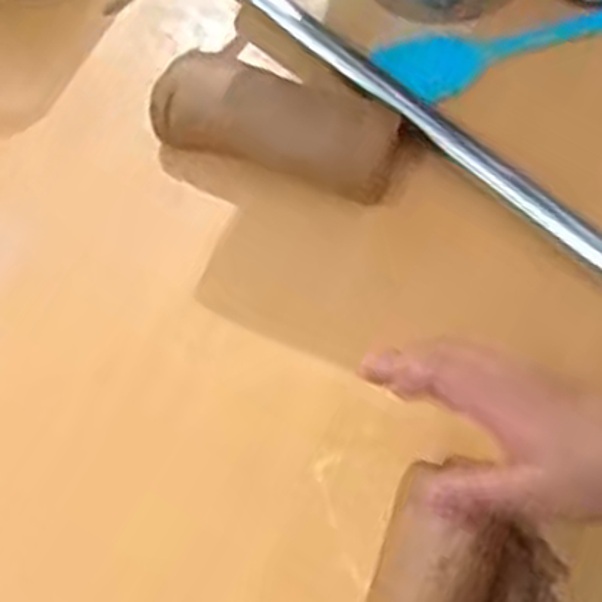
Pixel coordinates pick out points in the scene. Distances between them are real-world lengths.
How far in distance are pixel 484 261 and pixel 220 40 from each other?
25.2cm

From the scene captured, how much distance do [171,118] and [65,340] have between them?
15.6 centimetres

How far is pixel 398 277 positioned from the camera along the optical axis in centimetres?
67.4

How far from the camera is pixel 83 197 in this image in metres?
0.721

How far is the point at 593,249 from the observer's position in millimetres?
640

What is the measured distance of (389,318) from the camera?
66.9 cm

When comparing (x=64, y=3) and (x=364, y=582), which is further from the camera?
(x=64, y=3)

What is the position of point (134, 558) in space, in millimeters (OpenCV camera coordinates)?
(-92, 141, 655)

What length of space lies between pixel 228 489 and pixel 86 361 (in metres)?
0.118

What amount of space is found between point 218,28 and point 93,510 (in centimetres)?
32.9

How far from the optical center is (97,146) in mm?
737

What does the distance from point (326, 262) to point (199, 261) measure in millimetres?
79

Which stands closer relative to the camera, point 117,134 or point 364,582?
point 364,582

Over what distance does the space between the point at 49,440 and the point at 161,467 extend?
0.227 feet

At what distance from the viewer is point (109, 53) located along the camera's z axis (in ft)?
2.554

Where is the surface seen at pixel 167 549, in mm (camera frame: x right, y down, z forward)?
(-74, 136, 654)

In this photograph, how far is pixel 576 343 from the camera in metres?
0.645

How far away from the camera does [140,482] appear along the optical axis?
0.668 m

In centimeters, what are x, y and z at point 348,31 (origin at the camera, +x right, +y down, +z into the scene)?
(3.3, -19.2, 77.1)

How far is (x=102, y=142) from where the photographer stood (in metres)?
0.739

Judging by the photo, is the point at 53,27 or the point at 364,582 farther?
the point at 53,27
